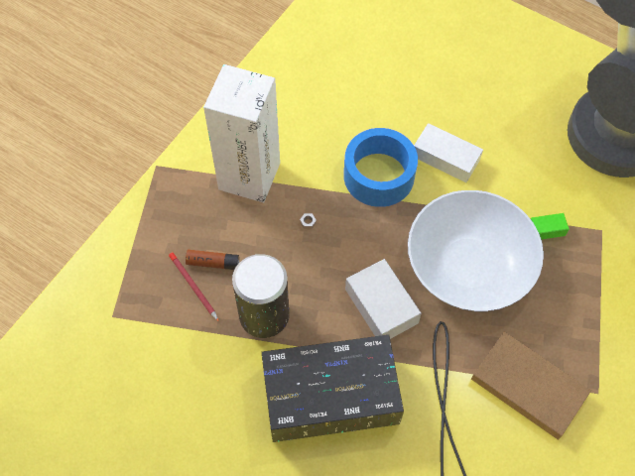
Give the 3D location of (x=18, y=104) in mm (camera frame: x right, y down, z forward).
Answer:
(-822, -367, 2465)

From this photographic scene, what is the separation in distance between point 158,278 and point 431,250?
37.1 cm

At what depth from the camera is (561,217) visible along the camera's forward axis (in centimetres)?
122.9

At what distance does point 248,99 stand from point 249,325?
28.3cm

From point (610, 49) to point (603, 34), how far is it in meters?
1.29

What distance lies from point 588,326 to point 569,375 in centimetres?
8.6

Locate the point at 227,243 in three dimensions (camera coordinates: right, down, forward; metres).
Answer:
(-0.123, 0.007, 1.233)

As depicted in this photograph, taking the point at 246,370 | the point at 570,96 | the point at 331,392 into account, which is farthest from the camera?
the point at 570,96

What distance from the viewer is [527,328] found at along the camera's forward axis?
117.8 cm

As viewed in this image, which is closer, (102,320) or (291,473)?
(291,473)

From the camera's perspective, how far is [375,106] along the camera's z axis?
1339mm

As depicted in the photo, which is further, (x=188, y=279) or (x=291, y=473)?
(x=188, y=279)

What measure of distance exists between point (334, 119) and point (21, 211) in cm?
126.6

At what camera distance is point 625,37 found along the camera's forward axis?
111.9 cm

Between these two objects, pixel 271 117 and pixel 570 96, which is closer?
pixel 271 117

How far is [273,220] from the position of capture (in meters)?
1.25

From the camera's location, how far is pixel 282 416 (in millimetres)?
1063

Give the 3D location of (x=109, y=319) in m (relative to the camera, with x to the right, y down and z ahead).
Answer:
(-0.274, 0.108, 1.180)

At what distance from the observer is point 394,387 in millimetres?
1080

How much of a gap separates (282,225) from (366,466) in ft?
1.15

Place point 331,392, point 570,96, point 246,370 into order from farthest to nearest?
point 570,96 → point 246,370 → point 331,392

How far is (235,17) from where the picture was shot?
2.61 meters

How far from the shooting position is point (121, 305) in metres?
1.19
